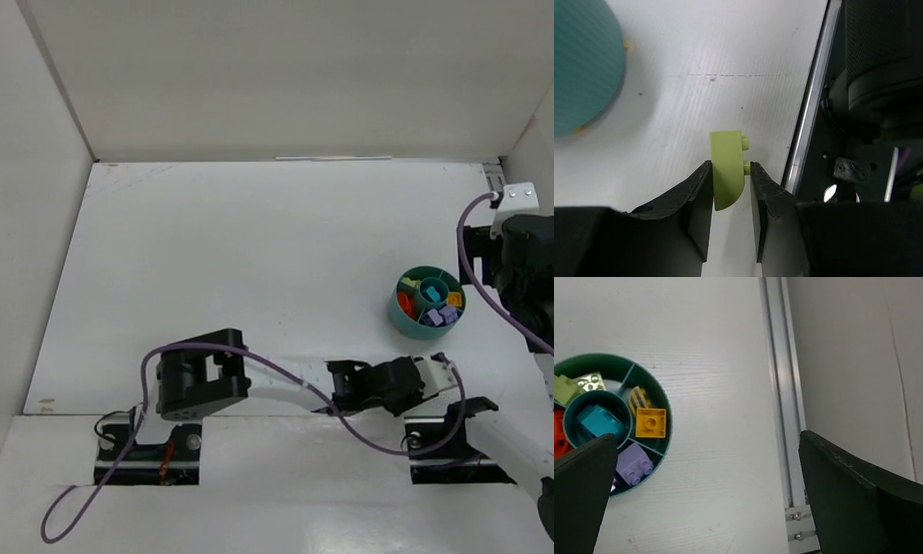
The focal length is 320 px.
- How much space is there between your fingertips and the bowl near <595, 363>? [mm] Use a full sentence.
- The gap from the gripper tips to the bowl near <595, 363> is around 248 millimetres.
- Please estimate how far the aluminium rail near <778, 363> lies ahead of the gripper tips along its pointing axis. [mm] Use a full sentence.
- Counting only the direction the gripper points, the aluminium rail near <778, 363> is ahead of the jaw tips by 299 millimetres.
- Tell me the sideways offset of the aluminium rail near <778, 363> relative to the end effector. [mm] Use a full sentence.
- The TCP must translate sideways to align with the aluminium rail near <778, 363>, by 105 millimetres to the right.
